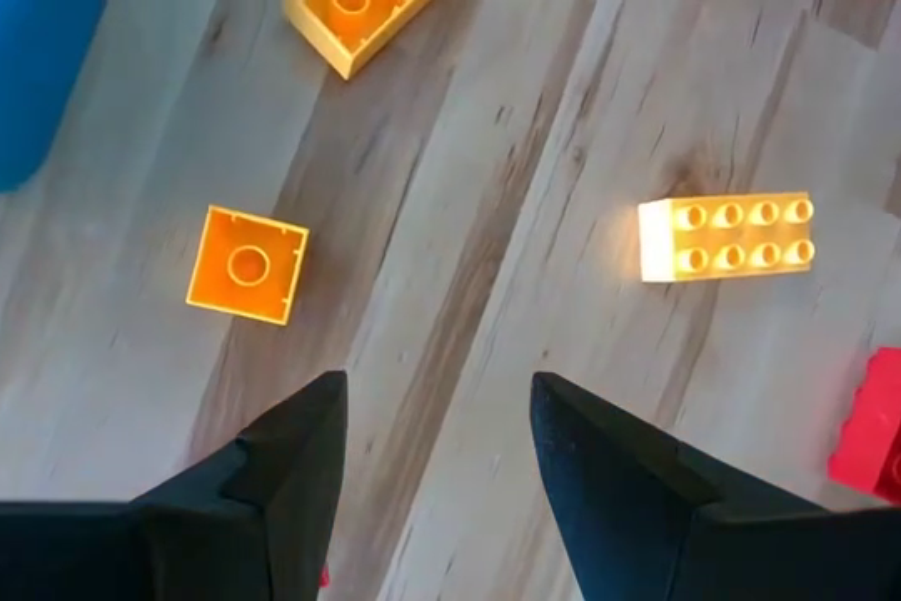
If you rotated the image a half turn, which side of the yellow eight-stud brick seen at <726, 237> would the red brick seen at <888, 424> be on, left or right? left
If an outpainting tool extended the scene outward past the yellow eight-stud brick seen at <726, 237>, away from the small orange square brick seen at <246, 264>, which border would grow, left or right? right
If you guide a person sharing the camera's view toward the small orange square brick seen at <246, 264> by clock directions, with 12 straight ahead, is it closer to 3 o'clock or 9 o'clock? 9 o'clock
